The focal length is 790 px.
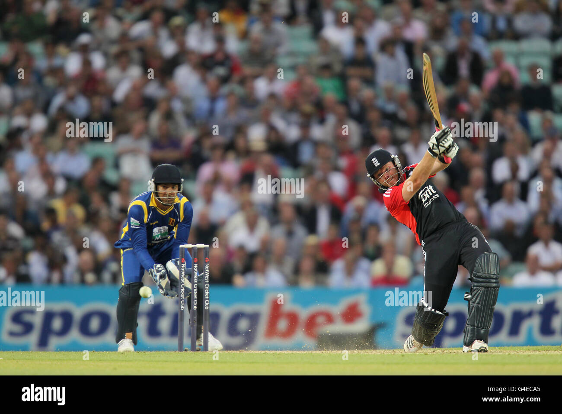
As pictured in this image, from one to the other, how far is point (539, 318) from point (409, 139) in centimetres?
426

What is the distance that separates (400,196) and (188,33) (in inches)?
370

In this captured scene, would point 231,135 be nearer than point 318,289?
No

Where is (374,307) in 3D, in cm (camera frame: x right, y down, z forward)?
(140, 151, 1185)

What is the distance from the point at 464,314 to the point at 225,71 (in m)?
7.13

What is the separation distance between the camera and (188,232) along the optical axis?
9.47 meters

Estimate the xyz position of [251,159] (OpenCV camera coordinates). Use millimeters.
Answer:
(-537, -872, 14500)

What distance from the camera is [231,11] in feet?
56.3

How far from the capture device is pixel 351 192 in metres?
14.2

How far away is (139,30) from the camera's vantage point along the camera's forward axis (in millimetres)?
16562

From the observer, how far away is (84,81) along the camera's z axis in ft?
52.0

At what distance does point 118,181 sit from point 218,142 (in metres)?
2.00

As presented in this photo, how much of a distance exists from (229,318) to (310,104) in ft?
16.9

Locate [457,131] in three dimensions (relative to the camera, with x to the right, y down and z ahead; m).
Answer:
(3.29, -1.40, 14.69)

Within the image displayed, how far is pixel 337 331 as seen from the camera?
38.6 ft

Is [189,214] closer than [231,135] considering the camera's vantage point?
Yes

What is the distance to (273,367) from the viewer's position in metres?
7.47

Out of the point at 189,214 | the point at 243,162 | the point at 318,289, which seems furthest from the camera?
the point at 243,162

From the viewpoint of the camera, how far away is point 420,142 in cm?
1464

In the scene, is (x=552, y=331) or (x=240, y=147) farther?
(x=240, y=147)

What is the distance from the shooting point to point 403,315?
11906 mm

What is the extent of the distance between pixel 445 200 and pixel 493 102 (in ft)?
25.1

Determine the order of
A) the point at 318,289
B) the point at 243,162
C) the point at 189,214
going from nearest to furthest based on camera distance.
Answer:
the point at 189,214
the point at 318,289
the point at 243,162
